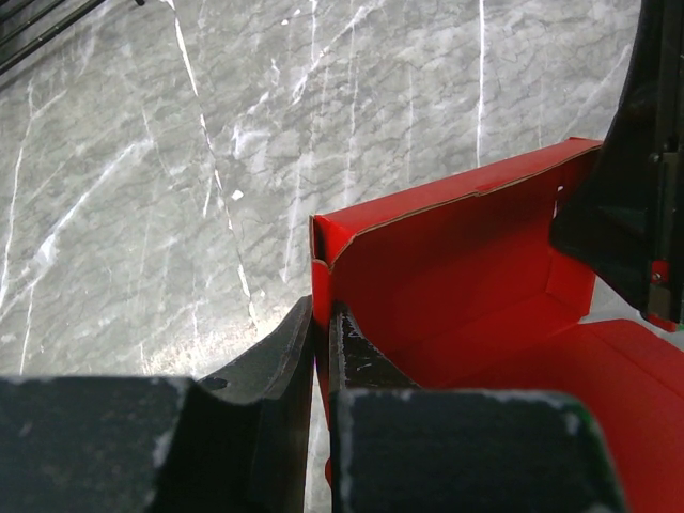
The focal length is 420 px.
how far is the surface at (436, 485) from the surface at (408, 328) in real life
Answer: Approximately 0.150 metres.
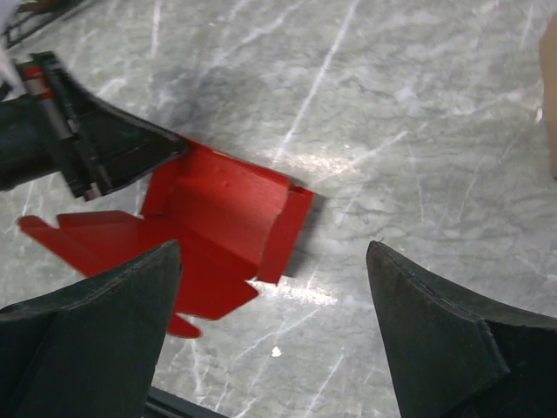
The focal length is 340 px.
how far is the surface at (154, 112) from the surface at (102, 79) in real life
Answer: Approximately 0.088 metres.
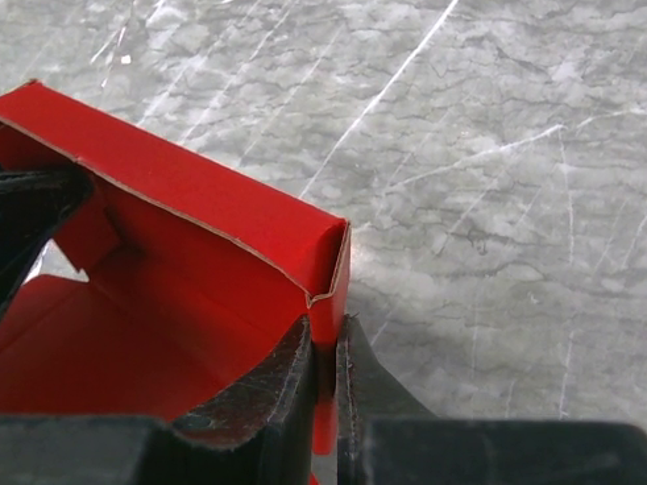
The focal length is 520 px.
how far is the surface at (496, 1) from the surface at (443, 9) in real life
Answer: Approximately 0.027 metres.
